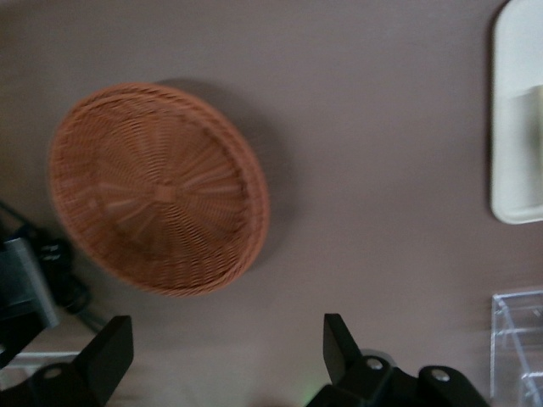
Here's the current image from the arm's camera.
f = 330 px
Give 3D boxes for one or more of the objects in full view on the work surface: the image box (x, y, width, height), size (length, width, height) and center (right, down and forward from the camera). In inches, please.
1. brown wicker basket: [49, 83, 221, 213], [11.1, 11.0, 2.3], [-5.7, -0.4, 17.6] in

